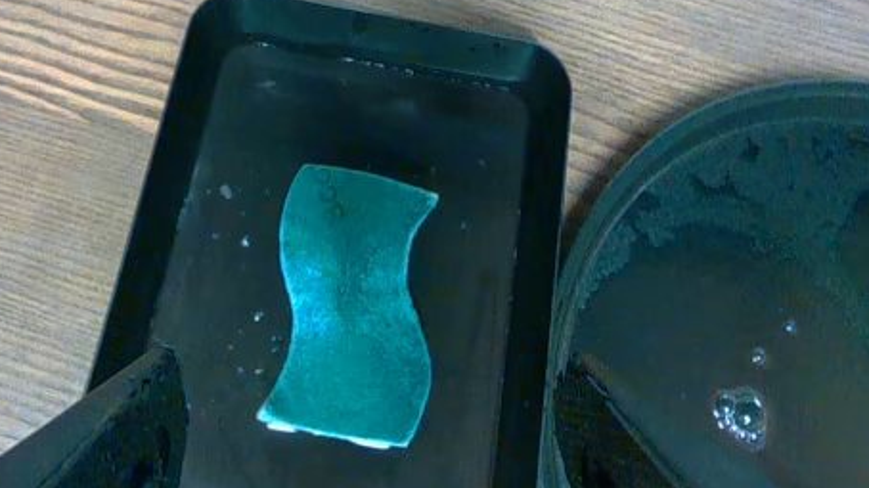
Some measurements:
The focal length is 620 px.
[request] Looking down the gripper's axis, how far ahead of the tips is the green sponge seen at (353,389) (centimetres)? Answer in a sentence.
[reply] The fingertips would come level with the green sponge seen at (353,389) after a forward move of 12.0 centimetres.
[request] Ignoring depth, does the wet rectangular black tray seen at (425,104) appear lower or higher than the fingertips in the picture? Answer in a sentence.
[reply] In the picture, the wet rectangular black tray seen at (425,104) appears higher than the fingertips.
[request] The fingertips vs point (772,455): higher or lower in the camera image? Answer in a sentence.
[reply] The fingertips are higher in the camera image.
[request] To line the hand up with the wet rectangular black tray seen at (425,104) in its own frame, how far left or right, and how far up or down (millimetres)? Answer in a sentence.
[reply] The alignment correction needed for the wet rectangular black tray seen at (425,104) in the gripper's frame is 29 millimetres to the right and 46 millimetres down.
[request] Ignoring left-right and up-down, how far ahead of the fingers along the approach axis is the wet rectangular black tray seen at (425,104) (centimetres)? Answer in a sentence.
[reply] The approach-axis offset between the TCP and the wet rectangular black tray seen at (425,104) is 24.2 centimetres.
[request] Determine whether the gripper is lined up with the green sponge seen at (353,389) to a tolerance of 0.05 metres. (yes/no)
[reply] No.
